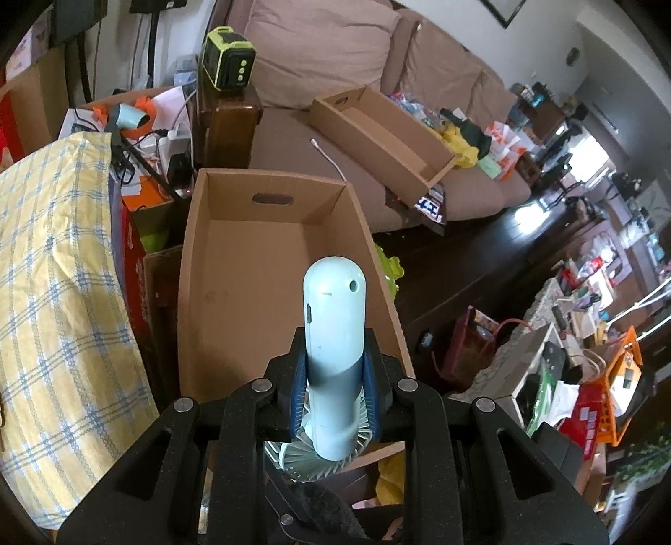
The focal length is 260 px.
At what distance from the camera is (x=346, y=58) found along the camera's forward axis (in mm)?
609

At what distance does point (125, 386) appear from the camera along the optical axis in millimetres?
118

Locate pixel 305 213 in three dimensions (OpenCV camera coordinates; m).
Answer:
(-0.049, -0.100, 0.450)

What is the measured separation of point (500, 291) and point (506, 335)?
620 mm

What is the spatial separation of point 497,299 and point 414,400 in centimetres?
148.8

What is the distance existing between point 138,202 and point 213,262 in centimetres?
21.7

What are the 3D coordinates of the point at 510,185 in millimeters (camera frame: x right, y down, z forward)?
(989, -474, 1142)

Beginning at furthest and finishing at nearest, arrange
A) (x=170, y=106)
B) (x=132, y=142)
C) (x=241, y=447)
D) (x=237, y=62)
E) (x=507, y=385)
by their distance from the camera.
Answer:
(x=170, y=106) > (x=132, y=142) > (x=507, y=385) > (x=237, y=62) > (x=241, y=447)

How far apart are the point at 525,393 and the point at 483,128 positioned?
1.521 m

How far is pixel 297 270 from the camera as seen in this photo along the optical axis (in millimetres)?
419

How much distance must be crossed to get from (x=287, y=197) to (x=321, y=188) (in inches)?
2.24

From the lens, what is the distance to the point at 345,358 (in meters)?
0.095

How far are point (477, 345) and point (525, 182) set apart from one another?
4.349 ft

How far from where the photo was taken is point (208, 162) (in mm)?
349

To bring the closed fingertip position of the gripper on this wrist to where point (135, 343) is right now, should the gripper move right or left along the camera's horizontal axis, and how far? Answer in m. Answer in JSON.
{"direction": "left", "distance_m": 0.152}

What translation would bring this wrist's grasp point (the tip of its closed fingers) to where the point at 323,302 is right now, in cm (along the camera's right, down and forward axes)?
(-0.3, -2.3, -3.9)

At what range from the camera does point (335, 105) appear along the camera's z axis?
629 mm

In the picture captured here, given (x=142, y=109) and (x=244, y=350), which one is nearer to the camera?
(x=244, y=350)

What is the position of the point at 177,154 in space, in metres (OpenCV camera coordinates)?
(-0.287, -0.212, 0.379)

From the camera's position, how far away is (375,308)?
33.4cm

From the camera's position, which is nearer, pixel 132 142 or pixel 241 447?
pixel 241 447

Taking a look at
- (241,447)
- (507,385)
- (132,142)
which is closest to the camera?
(241,447)

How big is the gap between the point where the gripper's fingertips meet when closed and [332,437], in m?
0.052

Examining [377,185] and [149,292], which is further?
[377,185]

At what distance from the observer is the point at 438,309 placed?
103.1 centimetres

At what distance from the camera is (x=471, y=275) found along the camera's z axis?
1.245 m

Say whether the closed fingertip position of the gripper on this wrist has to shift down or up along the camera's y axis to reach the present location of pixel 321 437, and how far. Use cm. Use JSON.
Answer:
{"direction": "down", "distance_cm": 4.6}
